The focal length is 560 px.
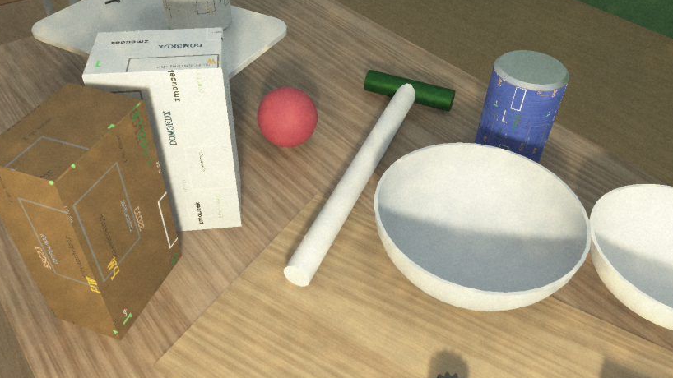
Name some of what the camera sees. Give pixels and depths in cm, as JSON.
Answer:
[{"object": "hammer", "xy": [362, 167], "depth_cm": 57.0}, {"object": "ball", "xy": [287, 117], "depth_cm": 58.4}, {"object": "can", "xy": [522, 103], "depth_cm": 55.1}, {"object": "box", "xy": [179, 114], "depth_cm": 44.4}]

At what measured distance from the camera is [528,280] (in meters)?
0.485

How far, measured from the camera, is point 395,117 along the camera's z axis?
637mm

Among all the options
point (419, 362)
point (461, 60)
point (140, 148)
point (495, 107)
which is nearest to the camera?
point (140, 148)

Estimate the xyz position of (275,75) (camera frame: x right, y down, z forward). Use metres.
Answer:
(-0.081, -0.152, 0.742)

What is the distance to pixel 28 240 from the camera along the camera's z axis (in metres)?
0.387

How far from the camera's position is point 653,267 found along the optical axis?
0.514 metres

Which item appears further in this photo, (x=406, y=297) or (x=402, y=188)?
(x=402, y=188)

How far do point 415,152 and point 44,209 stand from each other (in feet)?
1.028

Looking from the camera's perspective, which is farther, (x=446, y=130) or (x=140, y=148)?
(x=446, y=130)

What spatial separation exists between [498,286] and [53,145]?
1.202ft

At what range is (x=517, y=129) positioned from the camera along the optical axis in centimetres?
57.2

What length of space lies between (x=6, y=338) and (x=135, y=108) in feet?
3.780

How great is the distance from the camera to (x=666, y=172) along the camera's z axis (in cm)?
177.8

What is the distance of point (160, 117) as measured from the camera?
0.443 m

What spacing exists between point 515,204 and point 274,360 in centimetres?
26.8

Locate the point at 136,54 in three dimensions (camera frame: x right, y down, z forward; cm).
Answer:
(-15.5, -10.5, 43.2)

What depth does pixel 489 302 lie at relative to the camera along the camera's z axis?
0.415 meters
